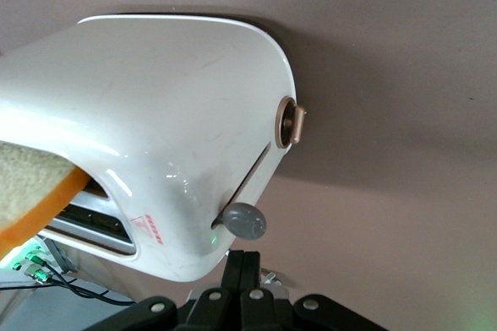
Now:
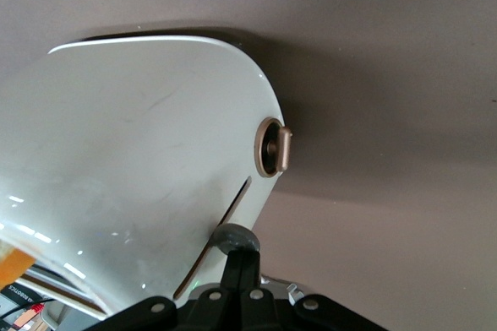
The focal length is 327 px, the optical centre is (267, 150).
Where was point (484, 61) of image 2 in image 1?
[467, 64]
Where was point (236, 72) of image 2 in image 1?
[266, 52]
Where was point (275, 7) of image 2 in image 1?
[303, 3]
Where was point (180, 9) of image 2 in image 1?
out of view
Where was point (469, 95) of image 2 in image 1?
[452, 92]
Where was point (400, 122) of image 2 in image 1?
[394, 112]
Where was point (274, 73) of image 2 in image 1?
[292, 61]
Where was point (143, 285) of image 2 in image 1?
[192, 208]
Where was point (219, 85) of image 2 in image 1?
[254, 60]
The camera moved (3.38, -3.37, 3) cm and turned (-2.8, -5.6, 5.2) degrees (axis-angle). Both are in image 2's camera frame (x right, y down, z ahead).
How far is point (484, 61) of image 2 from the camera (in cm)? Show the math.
In image 1: (467, 64)
Lens distortion: small
Without the rotation = (467, 64) rotated by (2.8, 5.6, -5.2) degrees = (507, 19)
Parallax in y = 19 − 61 = -42 px
Pixels from centre = 19 − 150 = -131 px
Depth = (focal length × move down − pixels from centre × move ahead) ÷ parallax = (327 × (-3.37) − (-131) × 3) ÷ (-42) = (-1101.99 − (-393)) ÷ (-42) = -708.99 ÷ (-42) = 16.9 cm
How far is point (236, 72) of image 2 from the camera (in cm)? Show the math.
In image 1: (266, 52)
Lens distortion: small
Without the rotation = (266, 52) rotated by (2.8, 5.6, -5.2) degrees = (288, 33)
Parallax in x = 288 − 236 = 52 px
Pixels from centre = 288 − 267 = 21 px
Depth = (focal length × move right − pixels from centre × move ahead) ÷ parallax = (327 × 3.38 − 21 × 3) ÷ 52 = (1105.26 − 63) ÷ 52 = 1042.26 ÷ 52 = 20.0 cm
